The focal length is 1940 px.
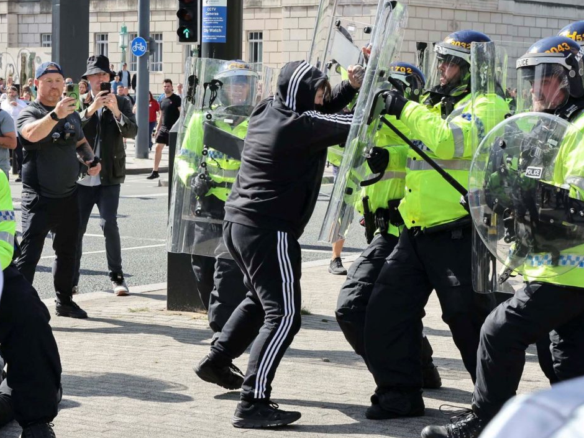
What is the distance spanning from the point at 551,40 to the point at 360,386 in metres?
3.47

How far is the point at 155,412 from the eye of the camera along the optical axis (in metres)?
10.2

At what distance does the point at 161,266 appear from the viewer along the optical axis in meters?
20.7

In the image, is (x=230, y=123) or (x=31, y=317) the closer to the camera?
(x=31, y=317)

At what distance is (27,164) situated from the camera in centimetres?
1454

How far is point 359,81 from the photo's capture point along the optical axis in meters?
10.2

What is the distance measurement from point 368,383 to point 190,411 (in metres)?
1.63

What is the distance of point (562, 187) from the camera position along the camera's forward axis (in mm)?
7890

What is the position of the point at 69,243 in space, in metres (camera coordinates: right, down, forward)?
(-1.70, 0.19, 14.91)

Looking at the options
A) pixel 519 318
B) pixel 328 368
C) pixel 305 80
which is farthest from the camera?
pixel 328 368

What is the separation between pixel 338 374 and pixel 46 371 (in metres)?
3.55

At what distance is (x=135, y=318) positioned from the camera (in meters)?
15.2

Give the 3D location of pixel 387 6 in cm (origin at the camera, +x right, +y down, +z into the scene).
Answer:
(49, -109, 996)

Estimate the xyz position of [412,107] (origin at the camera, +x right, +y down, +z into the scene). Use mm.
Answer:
(589, -545, 9530)

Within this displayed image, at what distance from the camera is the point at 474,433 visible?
875 centimetres

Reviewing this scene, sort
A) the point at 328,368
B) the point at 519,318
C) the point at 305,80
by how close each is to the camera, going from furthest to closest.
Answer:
the point at 328,368, the point at 305,80, the point at 519,318

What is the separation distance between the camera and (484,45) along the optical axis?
918cm

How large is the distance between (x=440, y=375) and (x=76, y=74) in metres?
10.1

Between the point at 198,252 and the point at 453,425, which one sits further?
the point at 198,252

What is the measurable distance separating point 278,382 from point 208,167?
7.04 ft

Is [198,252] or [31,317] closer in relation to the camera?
[31,317]

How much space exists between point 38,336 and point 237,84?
481cm

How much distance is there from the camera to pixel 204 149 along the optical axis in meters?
13.2
